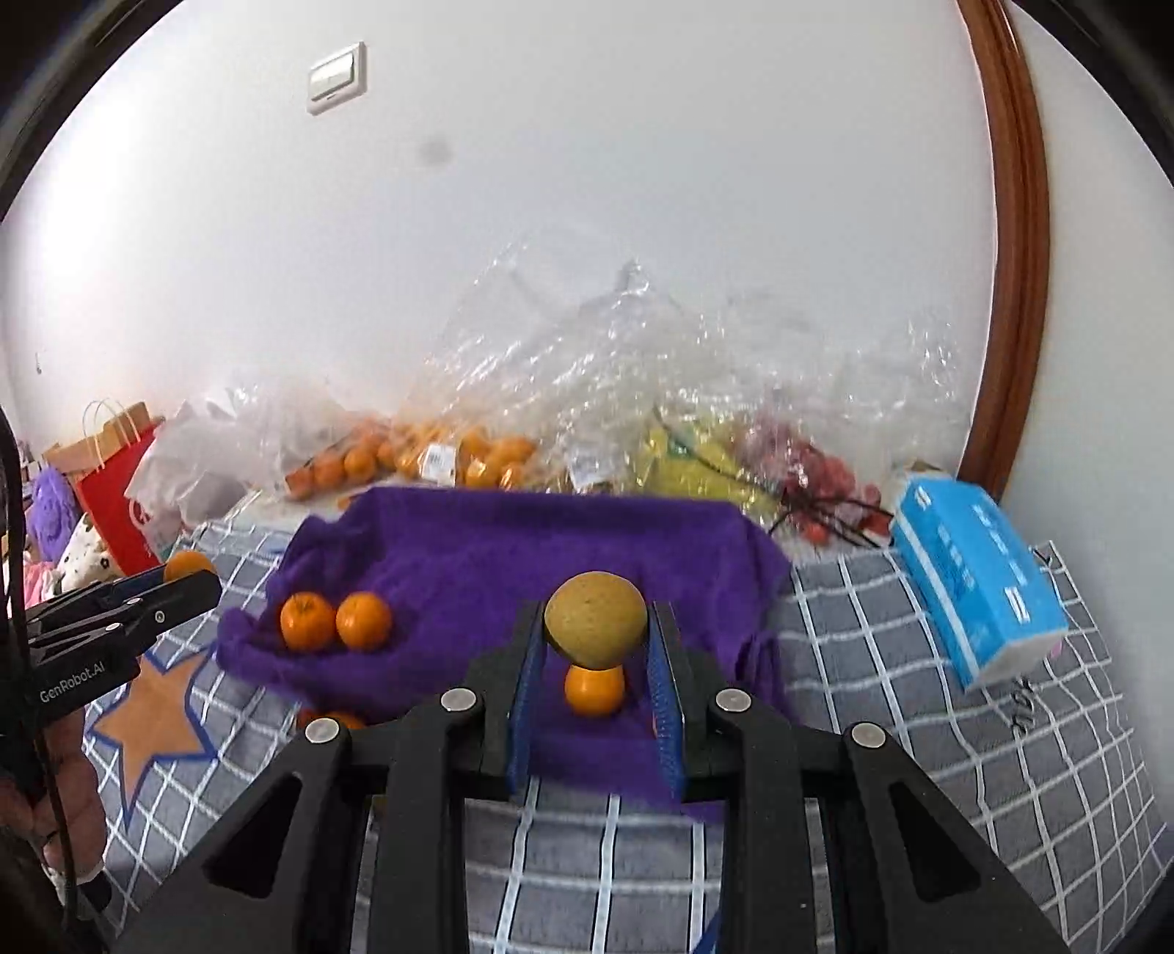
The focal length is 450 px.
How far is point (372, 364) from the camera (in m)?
0.495
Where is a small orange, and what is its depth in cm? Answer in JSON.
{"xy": [307, 617], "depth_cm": 25.4}
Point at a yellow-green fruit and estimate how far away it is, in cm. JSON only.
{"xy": [596, 617], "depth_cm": 10.9}
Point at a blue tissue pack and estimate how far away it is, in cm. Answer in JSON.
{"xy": [972, 551], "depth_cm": 21.8}
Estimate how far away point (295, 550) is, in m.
0.305
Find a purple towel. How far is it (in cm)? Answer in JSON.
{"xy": [454, 561], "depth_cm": 34.8}
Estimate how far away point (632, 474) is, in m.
0.387
